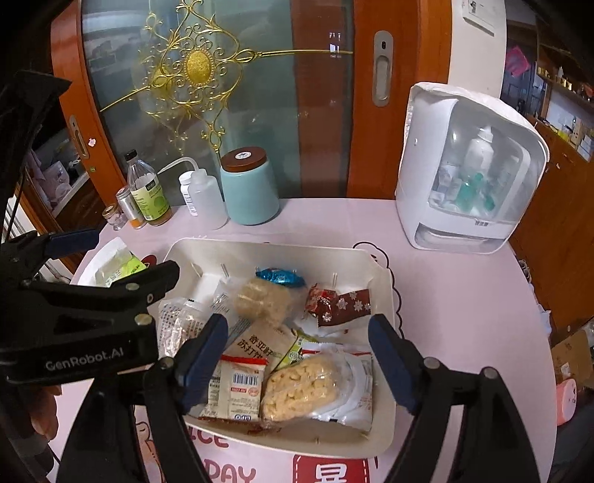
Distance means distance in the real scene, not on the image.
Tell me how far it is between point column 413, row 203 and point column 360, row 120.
Approximately 201 millimeters.
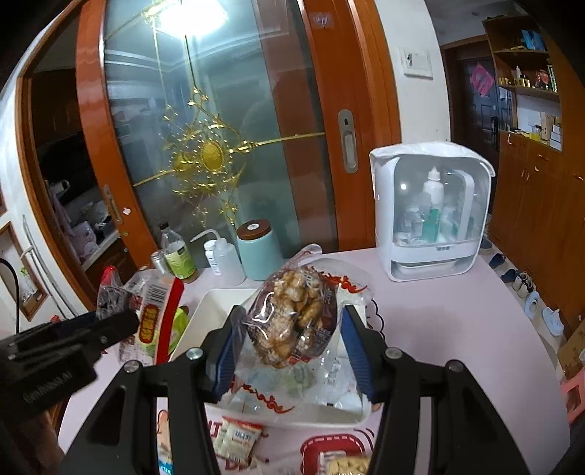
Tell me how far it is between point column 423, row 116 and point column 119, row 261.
Approximately 1850 millimeters.
